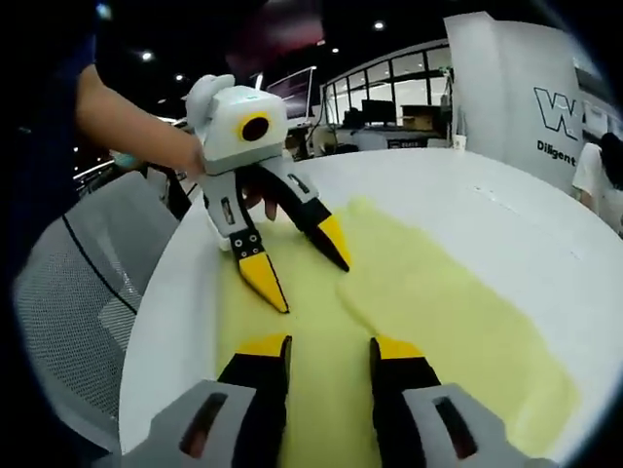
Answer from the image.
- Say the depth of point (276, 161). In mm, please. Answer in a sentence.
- Point (276, 161) has a depth from the camera of 189 millimetres.
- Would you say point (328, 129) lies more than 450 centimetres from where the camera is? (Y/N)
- N.
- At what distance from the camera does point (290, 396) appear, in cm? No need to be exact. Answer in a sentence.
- From the lens, point (290, 396) is about 10 centimetres away.
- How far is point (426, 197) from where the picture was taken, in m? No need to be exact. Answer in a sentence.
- From the viewpoint of this photo, point (426, 197) is 0.31 metres away.
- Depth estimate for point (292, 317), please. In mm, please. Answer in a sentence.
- Measured from the camera, point (292, 317) is 146 millimetres away.
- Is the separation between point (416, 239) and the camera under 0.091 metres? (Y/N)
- N.
